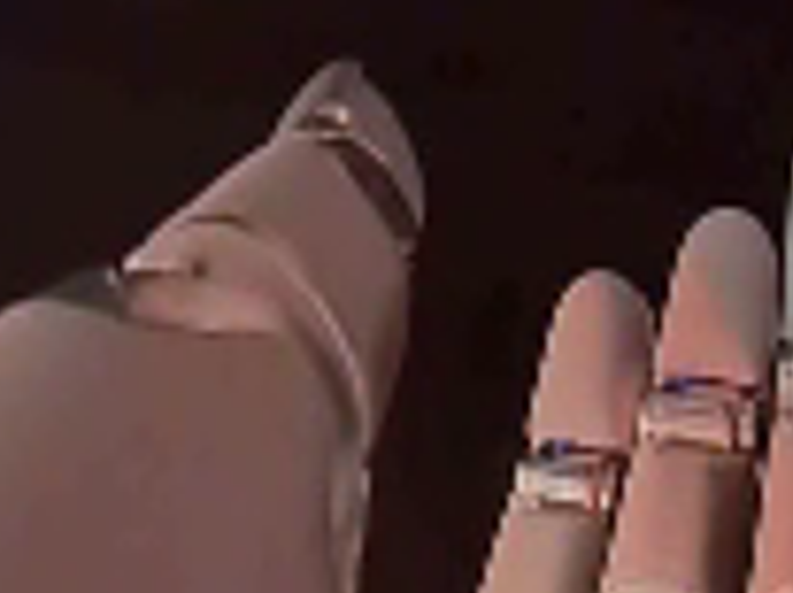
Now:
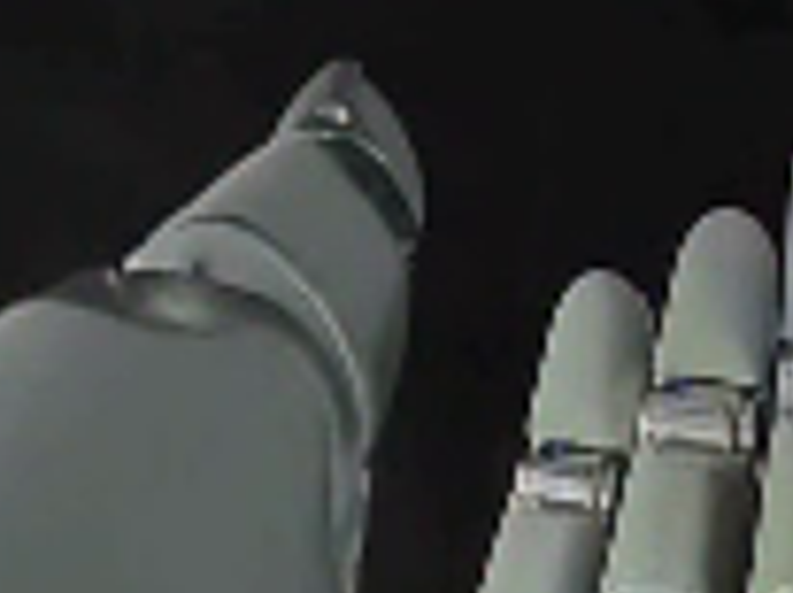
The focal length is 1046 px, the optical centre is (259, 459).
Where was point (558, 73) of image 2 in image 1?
[557, 67]
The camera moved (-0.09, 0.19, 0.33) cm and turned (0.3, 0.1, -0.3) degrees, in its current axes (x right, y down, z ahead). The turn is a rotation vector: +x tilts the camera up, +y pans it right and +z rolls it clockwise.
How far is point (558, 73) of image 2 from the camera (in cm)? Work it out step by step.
Same point in image 1: (557, 67)
Lens distortion: too large to triangulate
Depth by eye ≈ 74.7 cm
